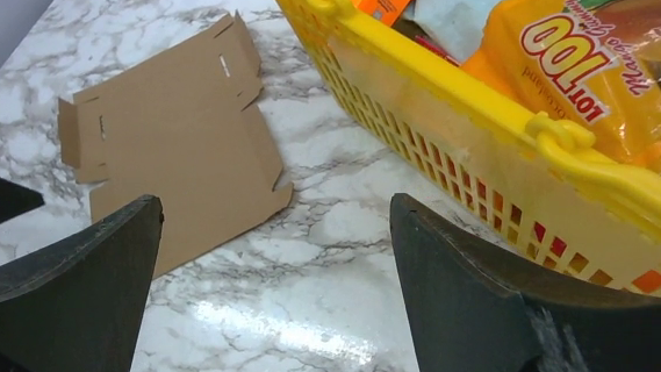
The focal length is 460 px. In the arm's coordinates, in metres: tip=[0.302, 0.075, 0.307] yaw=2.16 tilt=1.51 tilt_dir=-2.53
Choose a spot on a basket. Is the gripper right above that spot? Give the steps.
Basket: at (576, 210)
Where the gripper would land: (390, 366)
Gap right in the image ≈ 0.125 m
Gap up in the image ≈ 0.038 m
Image right, in the arm's axes = (cos(yaw), sin(yaw)) = (cos(2.16), sin(2.16)) = (-0.556, 0.831)
Image up, in the arm's axes = (-sin(yaw), cos(yaw)) = (-0.831, -0.556)
Move = gap right × image right + gap up × image up = 0.125 × (-0.556, 0.831) + 0.038 × (-0.831, -0.556) = (-0.101, 0.083) m
Target = tip + move = (0.302, 0.075) + (-0.101, 0.083) = (0.201, 0.158) m
Length of the move = √((-0.101)² + 0.083²) = 0.131 m
Lined up (within 0.02 m)? 0.131 ≥ 0.02, so no
